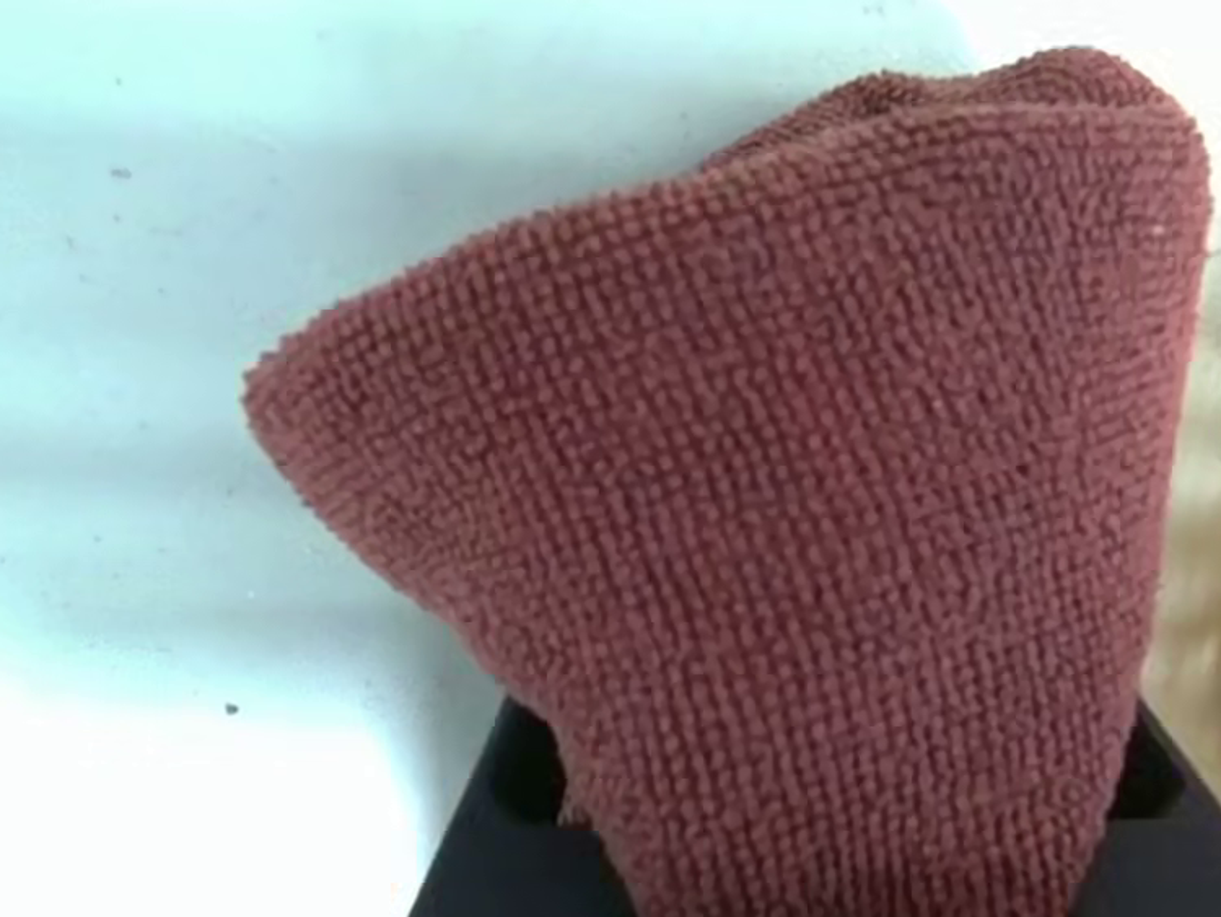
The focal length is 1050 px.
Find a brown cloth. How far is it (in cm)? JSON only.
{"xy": [736, 435], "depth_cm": 6.8}
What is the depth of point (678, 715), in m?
0.07
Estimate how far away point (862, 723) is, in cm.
7.1
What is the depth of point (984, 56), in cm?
12.0
